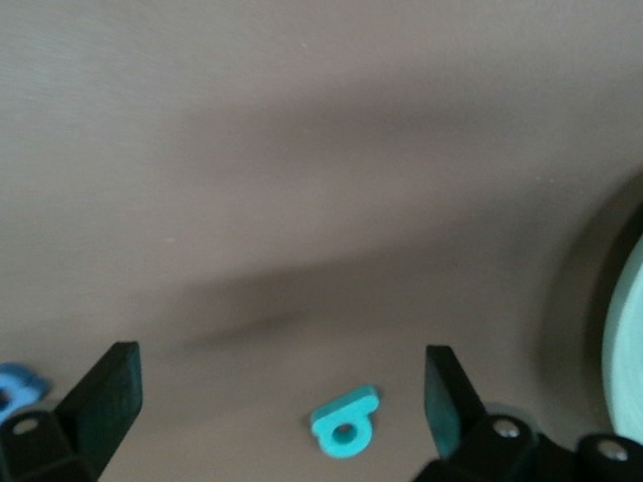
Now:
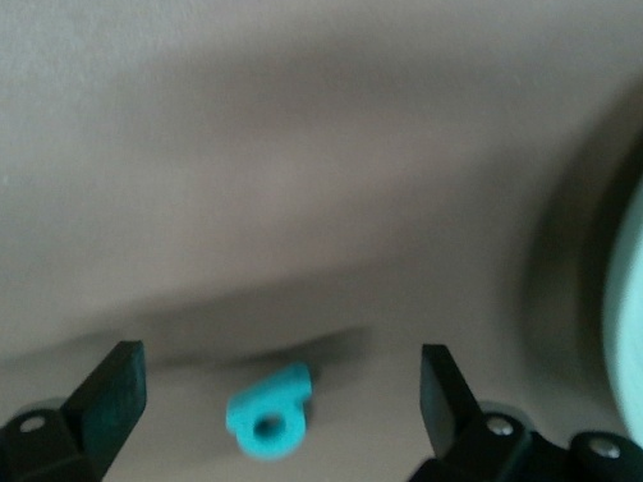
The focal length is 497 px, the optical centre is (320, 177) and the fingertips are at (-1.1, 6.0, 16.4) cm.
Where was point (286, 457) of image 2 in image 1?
[357, 456]
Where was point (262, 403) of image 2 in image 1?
[340, 415]
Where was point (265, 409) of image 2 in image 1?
[342, 420]
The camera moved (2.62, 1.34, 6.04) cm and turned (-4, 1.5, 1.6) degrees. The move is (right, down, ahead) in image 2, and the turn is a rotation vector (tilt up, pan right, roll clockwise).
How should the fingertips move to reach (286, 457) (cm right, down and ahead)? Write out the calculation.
In image 1: (357, 456)
Lens distortion: small
With the camera's turn undone = (357, 456) rotated by (4, -1.5, -1.6) degrees = (350, 411)
Shift in x = 350 − 286 = 64 px
Pixels from centre = 350 − 320 = 30 px
Depth = (focal length × move right − pixels from centre × move ahead) ÷ shift = (497 × 2.62 − 30 × 6.04) ÷ 64 = (1302.14 − 181.2) ÷ 64 = 1120.94 ÷ 64 = 17.5 cm
Right of the camera = (x − centre x) × depth ÷ focal length = (286 − 320) × 17.5 ÷ 497 = -1.2 cm
Down from the camera = (y − centre y) × depth ÷ focal length = (457 − 177) × 17.5 ÷ 497 = 9.9 cm
Offset = (right, down, depth) − fingertips = (-1.2, 9.9, 17.5) − (-1.1, 6.0, 16.4) = (-0.1, 3.9, 1.1) cm
Would closing now pinch that exact spot? no
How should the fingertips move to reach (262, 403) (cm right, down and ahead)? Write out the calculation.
In image 1: (340, 415)
Lens distortion: small
With the camera's turn undone = (340, 415) rotated by (4, -1.5, -1.6) degrees = (333, 373)
Shift in x = 333 − 262 = 71 px
Pixels from centre = 333 − 320 = 13 px
Depth = (focal length × move right − pixels from centre × move ahead) ÷ shift = (497 × 2.62 − 13 × 6.04) ÷ 71 = (1302.14 − 78.52) ÷ 71 = 1223.62 ÷ 71 = 17.2 cm
Right of the camera = (x − centre x) × depth ÷ focal length = (262 − 320) × 17.2 ÷ 497 = -2.0 cm
Down from the camera = (y − centre y) × depth ÷ focal length = (403 − 177) × 17.2 ÷ 497 = 7.8 cm
Offset = (right, down, depth) − fingertips = (-2.0, 7.8, 17.2) − (-1.1, 6.0, 16.4) = (-0.9, 1.8, 0.8) cm
Would closing now pinch that exact spot? no
